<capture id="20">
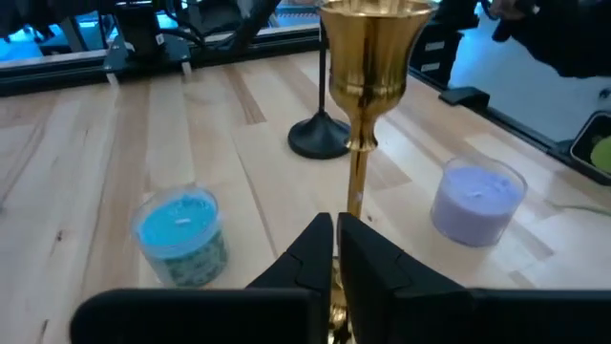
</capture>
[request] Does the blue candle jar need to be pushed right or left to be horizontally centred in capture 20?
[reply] right
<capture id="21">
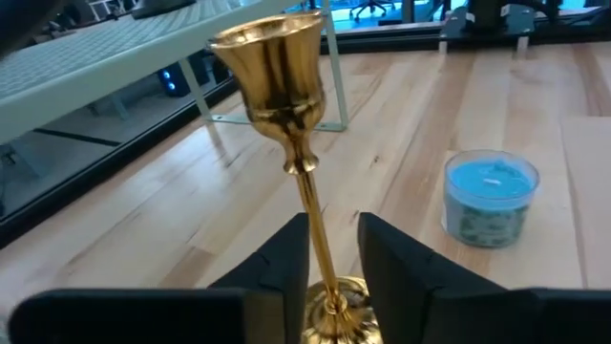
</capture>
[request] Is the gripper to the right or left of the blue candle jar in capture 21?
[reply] left
